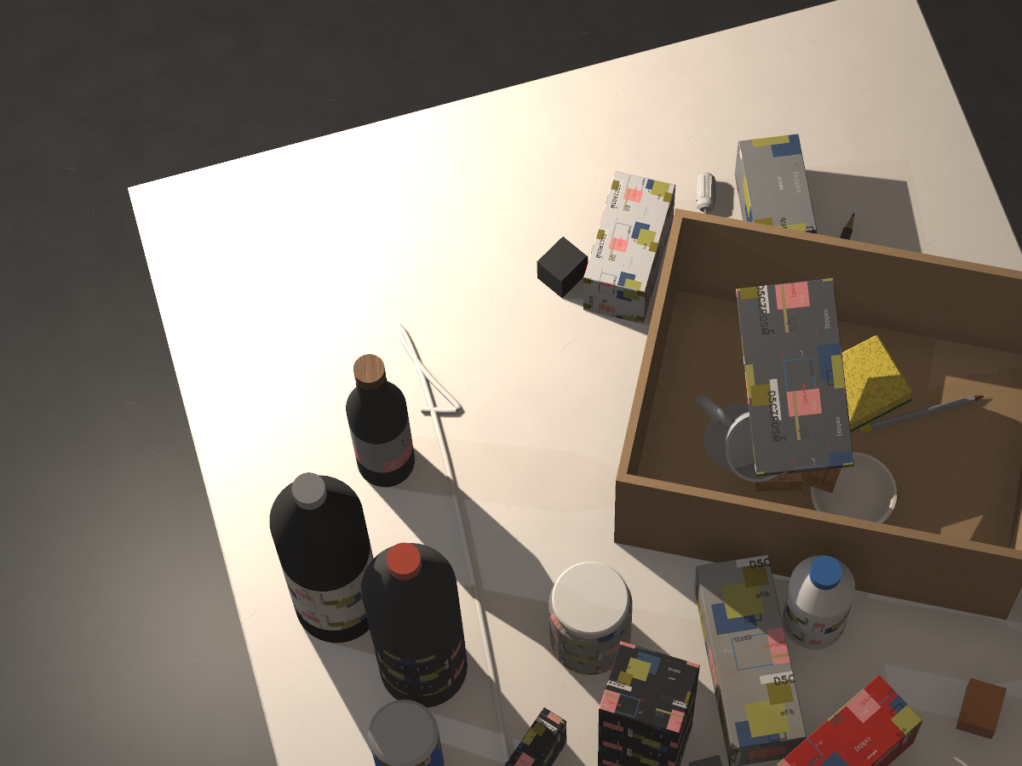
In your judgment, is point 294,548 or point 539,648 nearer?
point 294,548

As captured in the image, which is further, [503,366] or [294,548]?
[503,366]

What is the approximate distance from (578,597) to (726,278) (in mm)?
412

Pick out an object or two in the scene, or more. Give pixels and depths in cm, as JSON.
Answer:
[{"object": "pencil", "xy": [919, 413], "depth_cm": 268.8}]

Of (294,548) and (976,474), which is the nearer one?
(294,548)

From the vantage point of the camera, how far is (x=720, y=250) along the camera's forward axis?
265.5cm

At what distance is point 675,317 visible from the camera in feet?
9.014

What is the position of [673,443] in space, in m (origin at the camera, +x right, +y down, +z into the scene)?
(0.167, 0.062, 2.689)

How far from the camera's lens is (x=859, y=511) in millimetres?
2649

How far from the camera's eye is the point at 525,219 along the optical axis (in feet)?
9.195

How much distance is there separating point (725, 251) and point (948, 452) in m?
0.310

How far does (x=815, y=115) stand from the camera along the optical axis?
2845 mm

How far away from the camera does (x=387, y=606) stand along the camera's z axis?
7.735ft

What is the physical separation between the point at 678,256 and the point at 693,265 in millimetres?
39

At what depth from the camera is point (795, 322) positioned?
2.544 metres

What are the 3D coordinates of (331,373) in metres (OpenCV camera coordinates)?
(-0.188, -0.010, 2.735)

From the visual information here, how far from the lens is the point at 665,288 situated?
8.451 feet

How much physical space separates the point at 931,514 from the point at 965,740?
23.7 centimetres
